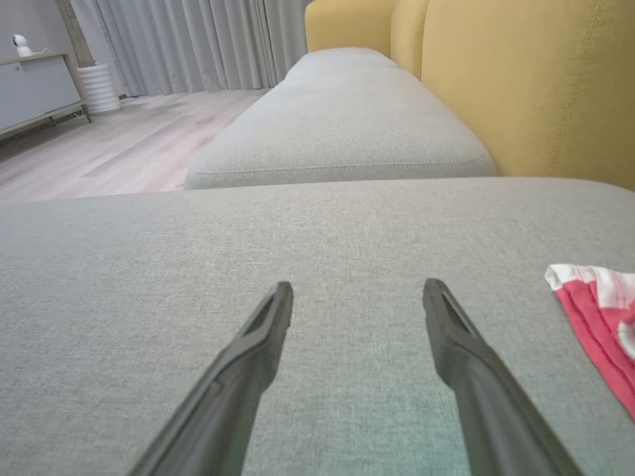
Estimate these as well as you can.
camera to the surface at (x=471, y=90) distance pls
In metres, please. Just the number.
0.757

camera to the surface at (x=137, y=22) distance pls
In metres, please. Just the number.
3.373

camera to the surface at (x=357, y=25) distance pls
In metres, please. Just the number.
2.445

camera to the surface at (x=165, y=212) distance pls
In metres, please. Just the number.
0.341

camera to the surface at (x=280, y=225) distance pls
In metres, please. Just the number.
0.288

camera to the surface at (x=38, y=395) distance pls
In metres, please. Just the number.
0.169

